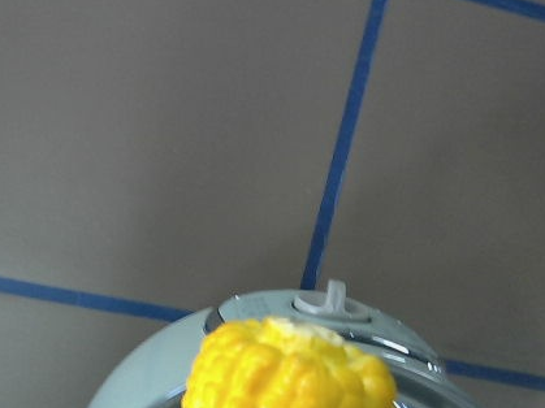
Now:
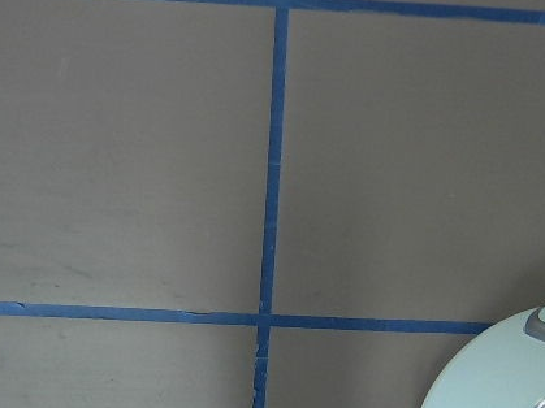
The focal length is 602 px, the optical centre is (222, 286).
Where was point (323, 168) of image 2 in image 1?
[13, 87]
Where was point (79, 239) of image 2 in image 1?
out of view
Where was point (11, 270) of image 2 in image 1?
out of view
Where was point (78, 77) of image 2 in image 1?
out of view
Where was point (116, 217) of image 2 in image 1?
out of view
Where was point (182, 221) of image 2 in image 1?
out of view
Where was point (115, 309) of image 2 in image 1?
out of view
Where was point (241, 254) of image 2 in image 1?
out of view
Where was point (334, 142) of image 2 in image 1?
[31, 56]
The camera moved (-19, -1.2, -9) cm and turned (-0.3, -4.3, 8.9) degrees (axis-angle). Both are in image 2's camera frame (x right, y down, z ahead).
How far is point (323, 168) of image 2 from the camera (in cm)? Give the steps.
Match in image 1: (13, 87)
Lens distortion: small
Without the rotation = (13, 87) rotated by (0.3, 4.3, -8.9) degrees = (34, 119)
Shift in x = 34 - 323 = -289 px
Pixels from centre = 34 - 222 = -188 px
Depth = (focal length · move right - pixels from centre · move ahead) / shift = (602 · (-19) - (-188) · (-9)) / (-289) = (-11438 - 1692) / (-289) = -13130 / (-289) = 45.4 cm
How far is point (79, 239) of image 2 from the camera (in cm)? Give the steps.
Match in image 1: out of view, so can't triangulate
Depth by eye ≈ 45.9 cm
